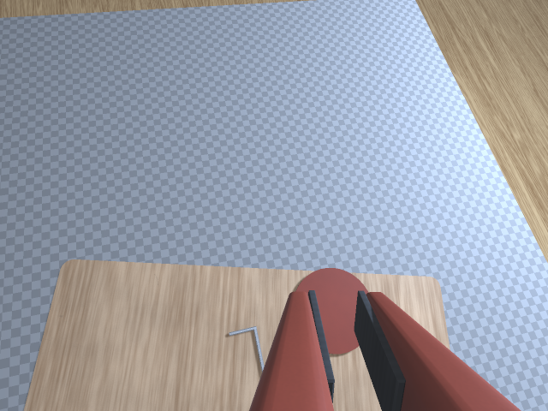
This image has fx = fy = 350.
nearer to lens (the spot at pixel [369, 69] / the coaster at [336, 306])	The coaster at [336, 306].
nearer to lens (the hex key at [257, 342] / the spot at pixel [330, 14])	The hex key at [257, 342].
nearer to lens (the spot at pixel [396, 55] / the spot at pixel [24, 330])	The spot at pixel [24, 330].
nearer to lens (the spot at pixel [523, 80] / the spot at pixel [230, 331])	The spot at pixel [230, 331].
